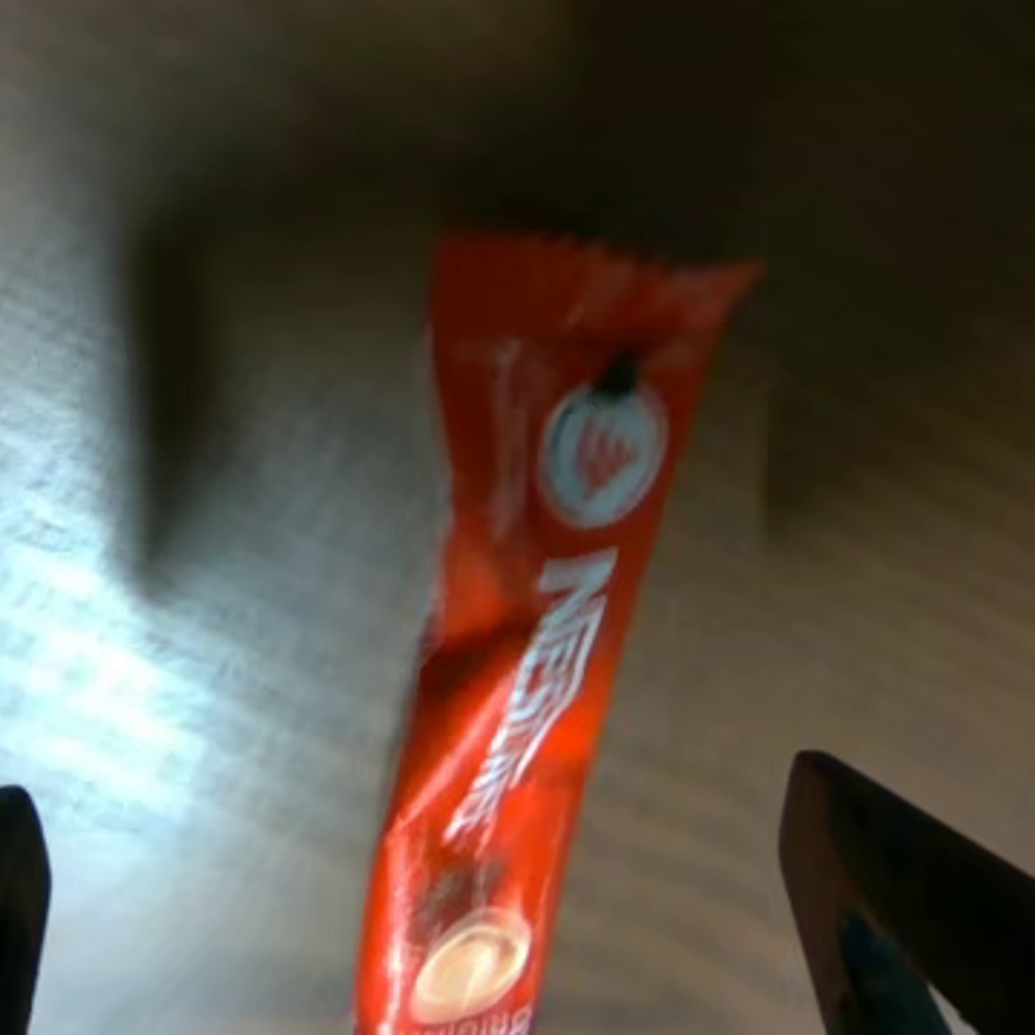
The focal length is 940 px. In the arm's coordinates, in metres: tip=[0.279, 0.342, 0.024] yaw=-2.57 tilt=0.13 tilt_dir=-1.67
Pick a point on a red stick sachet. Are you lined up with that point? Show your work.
Red stick sachet: pixel (530, 633)
Going straight down, the gripper lands at: (372, 692)
Error right in the image: about 0.017 m
Error up in the image: about 0.016 m
Image right, in the arm's axes = (cos(yaw), sin(yaw)) = (cos(-2.57), sin(-2.57)) = (-0.841, -0.541)
Image up, in the arm's axes = (-sin(yaw), cos(yaw)) = (0.541, -0.841)
Move = error right * image right + error up * image up = 0.017 * (-0.841, -0.541) + 0.016 * (0.541, -0.841) = (-0.006, -0.023) m
Target = tip + move = (0.279, 0.342) + (-0.006, -0.023) = (0.273, 0.319) m
Length of the move = sqrt((-0.006)^2 + (-0.023)^2) = 0.024 m
Lined up (within 0.02 m)? 0.024 >= 0.02, so no
